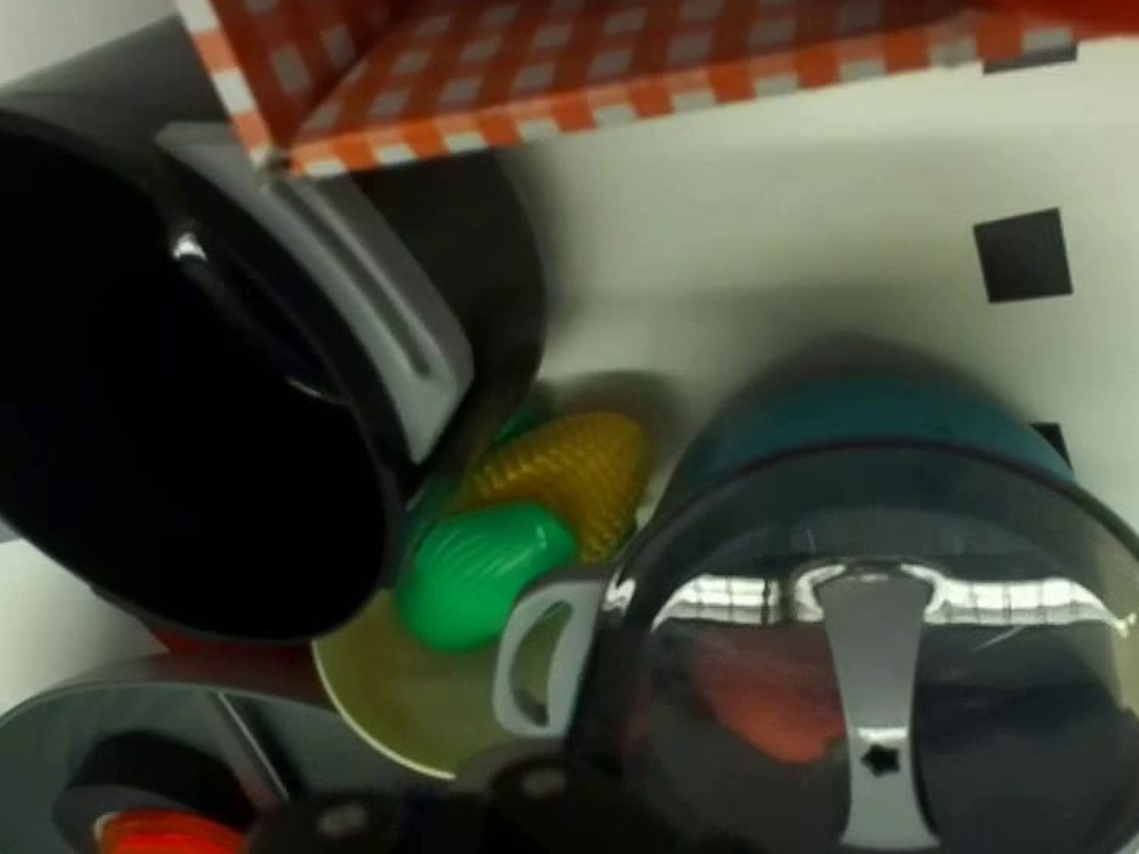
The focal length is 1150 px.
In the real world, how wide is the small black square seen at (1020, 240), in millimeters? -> About 18 millimeters, judging by the image.
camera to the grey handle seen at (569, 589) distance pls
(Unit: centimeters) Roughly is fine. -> Approximately 23 centimeters.
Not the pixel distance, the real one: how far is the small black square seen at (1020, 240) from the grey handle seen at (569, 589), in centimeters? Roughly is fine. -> approx 12 centimeters
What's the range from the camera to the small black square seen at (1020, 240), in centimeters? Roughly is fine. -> It's 25 centimeters away.
